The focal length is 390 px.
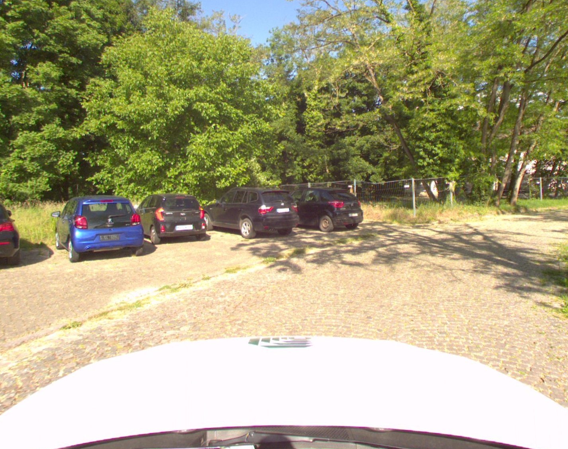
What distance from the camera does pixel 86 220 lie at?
8497mm

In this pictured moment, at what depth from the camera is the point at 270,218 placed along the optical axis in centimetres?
1233

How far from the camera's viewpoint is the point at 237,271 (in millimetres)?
7829

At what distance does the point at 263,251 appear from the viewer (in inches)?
403

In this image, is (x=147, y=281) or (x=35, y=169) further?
(x=35, y=169)

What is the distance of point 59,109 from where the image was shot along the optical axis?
19860 millimetres

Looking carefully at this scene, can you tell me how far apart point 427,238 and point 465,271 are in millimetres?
4966

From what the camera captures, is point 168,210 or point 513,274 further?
point 168,210

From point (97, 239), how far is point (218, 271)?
9.45ft

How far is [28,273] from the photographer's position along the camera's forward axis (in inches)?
301

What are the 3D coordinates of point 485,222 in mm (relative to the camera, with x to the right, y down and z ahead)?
(8750, -156, 17099)

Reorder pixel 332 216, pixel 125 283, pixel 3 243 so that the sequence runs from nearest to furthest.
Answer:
1. pixel 125 283
2. pixel 3 243
3. pixel 332 216

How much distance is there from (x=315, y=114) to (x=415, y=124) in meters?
19.9

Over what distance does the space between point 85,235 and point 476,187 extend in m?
19.9

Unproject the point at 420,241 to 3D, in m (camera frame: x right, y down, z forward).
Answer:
(3.97, 0.46, 11.46)

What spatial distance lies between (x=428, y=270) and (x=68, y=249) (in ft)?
25.7

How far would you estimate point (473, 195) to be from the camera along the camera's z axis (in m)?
21.6

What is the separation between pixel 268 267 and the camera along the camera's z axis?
8043mm

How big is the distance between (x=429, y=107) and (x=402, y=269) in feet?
44.6

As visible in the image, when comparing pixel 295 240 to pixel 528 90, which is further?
pixel 528 90

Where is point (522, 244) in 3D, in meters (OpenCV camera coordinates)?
(6.37, 0.49, 10.58)

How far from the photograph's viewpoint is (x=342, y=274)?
24.0 feet

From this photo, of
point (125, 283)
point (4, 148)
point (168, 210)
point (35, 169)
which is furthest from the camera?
point (4, 148)
